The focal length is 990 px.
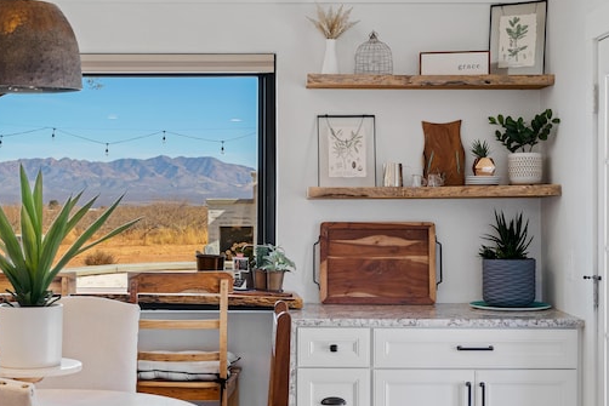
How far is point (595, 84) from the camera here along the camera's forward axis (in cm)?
400

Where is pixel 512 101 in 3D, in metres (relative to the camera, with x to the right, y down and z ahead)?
(1.00, -0.49, 4.79)

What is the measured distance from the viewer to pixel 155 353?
4185 millimetres

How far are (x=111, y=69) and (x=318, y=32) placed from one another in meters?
1.02

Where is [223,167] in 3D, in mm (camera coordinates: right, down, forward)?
(-397, -173, 4852)

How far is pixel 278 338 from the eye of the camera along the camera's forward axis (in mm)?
2614

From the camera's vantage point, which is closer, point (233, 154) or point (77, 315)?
point (77, 315)

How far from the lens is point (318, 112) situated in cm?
477

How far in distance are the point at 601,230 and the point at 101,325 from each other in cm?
197

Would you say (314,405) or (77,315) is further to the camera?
(314,405)

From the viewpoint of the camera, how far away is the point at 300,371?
4208 millimetres

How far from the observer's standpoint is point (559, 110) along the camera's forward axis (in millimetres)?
4493

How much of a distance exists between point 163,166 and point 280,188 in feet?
1.95

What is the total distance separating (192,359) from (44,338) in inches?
61.9

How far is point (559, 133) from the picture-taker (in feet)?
14.7

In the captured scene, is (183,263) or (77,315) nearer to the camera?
(77,315)

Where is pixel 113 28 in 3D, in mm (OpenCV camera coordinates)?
(-922, -844, 4740)

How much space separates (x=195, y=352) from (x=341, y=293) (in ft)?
2.44

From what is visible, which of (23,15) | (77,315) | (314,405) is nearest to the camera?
(23,15)

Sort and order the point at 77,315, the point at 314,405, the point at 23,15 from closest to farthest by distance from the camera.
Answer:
the point at 23,15, the point at 77,315, the point at 314,405

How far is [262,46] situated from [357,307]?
1327mm

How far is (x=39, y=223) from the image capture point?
258 centimetres

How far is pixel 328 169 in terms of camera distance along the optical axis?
4.75 m
